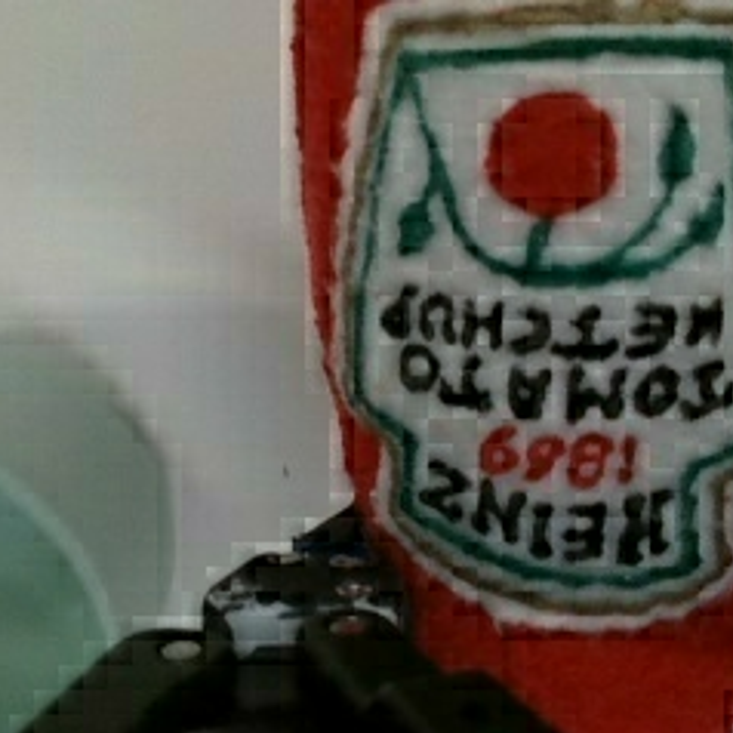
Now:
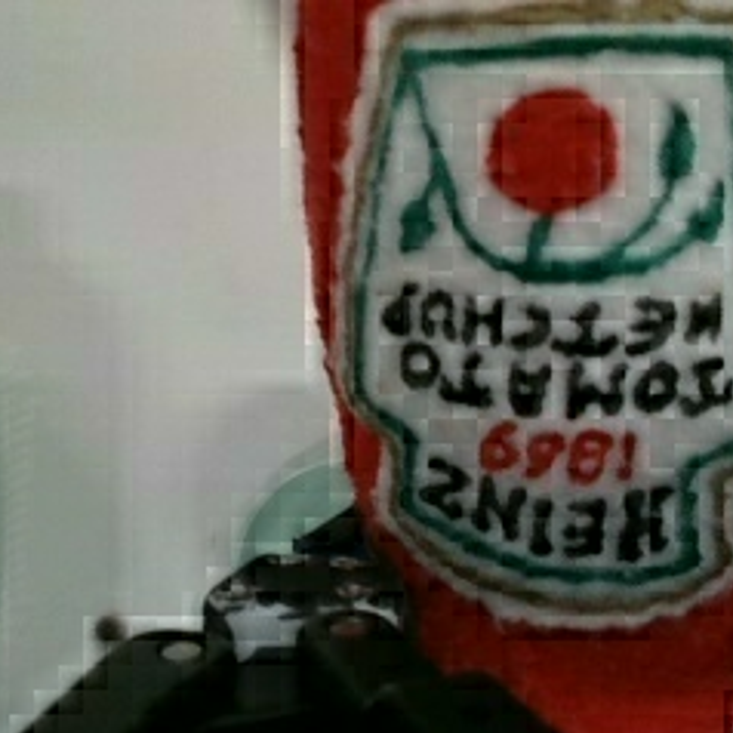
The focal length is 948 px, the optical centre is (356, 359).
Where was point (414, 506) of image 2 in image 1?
moved
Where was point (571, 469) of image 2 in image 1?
moved
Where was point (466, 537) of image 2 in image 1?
moved
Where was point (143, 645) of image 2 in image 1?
on the gripper
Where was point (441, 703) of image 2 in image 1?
on the gripper
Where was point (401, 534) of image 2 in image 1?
moved
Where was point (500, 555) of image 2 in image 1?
moved
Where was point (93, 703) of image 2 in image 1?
on the gripper
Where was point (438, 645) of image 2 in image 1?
moved
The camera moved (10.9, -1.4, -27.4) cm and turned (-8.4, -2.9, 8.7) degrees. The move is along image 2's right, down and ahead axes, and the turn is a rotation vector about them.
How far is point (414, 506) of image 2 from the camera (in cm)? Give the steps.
Match in image 1: it moved, so can't triangulate
Depth by eye ≈ 13.2 cm
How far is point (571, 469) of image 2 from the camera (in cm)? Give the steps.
Match in image 1: it moved, so can't triangulate
Depth by eye ≈ 12.8 cm
